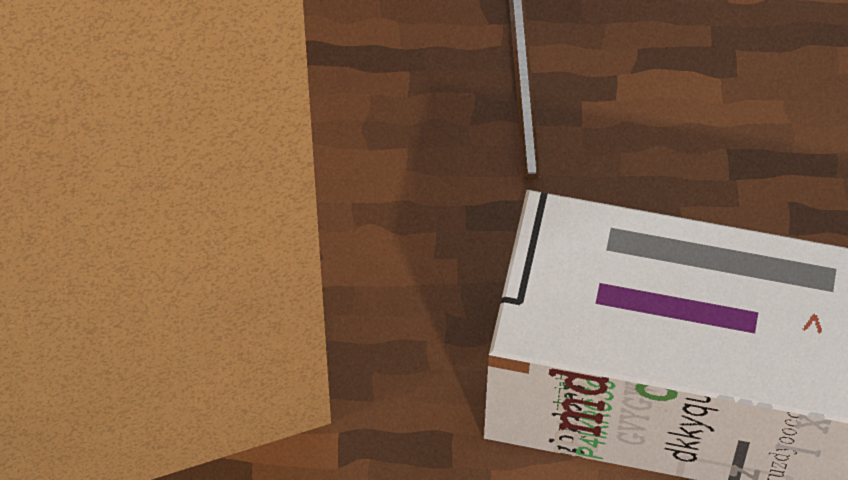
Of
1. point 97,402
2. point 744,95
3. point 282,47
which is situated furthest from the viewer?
point 744,95

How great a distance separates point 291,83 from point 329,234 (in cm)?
14.7

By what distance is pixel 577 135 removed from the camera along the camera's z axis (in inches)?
22.68

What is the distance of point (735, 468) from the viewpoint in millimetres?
516

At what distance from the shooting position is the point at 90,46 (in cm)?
38.7

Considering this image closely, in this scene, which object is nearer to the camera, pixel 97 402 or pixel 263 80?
pixel 263 80

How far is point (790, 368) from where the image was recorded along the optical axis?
49.3 cm

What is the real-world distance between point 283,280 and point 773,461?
12.0 cm

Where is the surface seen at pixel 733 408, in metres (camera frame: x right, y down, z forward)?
(0.067, 0.036, 0.493)

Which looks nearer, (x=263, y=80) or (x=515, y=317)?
(x=263, y=80)

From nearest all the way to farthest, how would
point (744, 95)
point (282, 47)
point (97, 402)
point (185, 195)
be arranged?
point (282, 47), point (185, 195), point (97, 402), point (744, 95)

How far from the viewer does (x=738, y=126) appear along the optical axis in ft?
1.895

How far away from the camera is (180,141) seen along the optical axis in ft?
1.375

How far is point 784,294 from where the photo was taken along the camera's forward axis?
0.503 metres

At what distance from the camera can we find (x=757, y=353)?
0.495 m

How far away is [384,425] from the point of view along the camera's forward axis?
53.2 cm

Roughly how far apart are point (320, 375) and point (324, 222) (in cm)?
6.1

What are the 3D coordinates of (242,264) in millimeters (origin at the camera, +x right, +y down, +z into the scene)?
(-37, 5, 461)

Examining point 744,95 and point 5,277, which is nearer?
point 5,277

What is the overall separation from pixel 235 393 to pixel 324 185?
81 mm

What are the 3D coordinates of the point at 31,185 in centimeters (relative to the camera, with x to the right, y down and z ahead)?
(-7.1, -1.0, 41.4)

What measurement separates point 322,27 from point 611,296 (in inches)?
5.20
